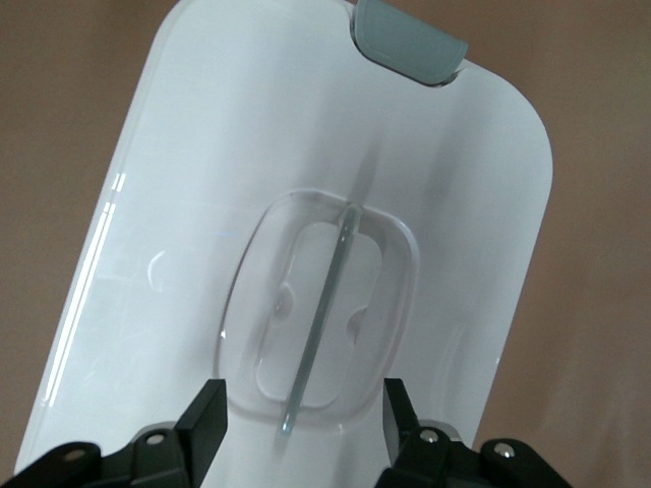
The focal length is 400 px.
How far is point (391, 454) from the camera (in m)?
0.132
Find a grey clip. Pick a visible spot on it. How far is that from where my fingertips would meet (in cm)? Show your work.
Where the fingertips would meet: pixel (303, 397), depth ≈ 16.4 cm
Grey clip: pixel (394, 40), depth ≈ 21.8 cm
Ahead = object depth − fingertip depth = 21.8 − 16.4 = 5.4 cm
Right of the fingertips ≈ 4.7 cm
Down from the fingertips ≈ -17.8 cm
Straight-line distance = √(ahead² + right² + down²) = √(5.4² + 4.7² + (-17.8)²) = 19.2 cm
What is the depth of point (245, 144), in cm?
20.7
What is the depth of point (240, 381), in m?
0.215
